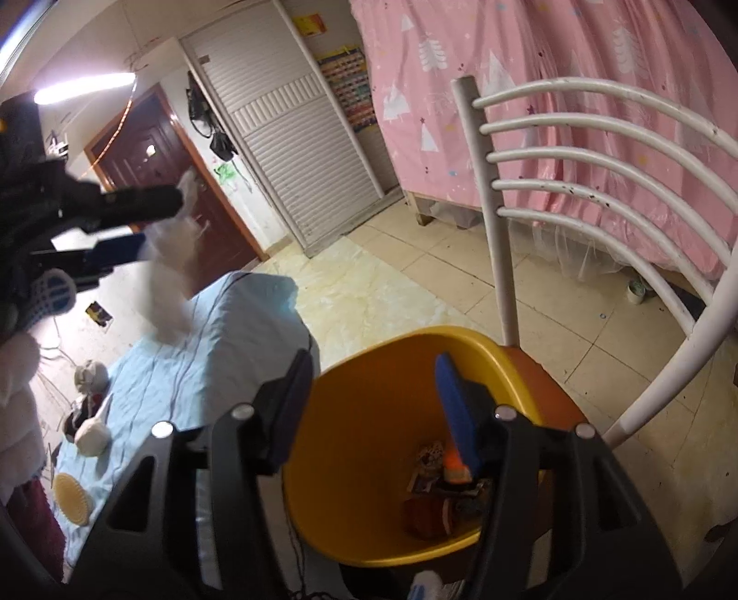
[request] Point to a white chair, then give the depth in cm. Not visible? Then just say "absent".
[reply] (576, 193), 21.5 centimeters
[request] Is there a blue cloth in this image? Write 1 for yes and 0 for no.
[reply] 1
[request] What's the camera's distance to the surface at (282, 167)? Report lengths in cm.
[reply] ~175.1 centimeters
[request] Looking at this photo, what's the depth of the bin at (369, 383)? Report lengths in cm. Not visible? Then just say "absent".
[reply] ~31.0 centimeters
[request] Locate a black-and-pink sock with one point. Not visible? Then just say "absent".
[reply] absent
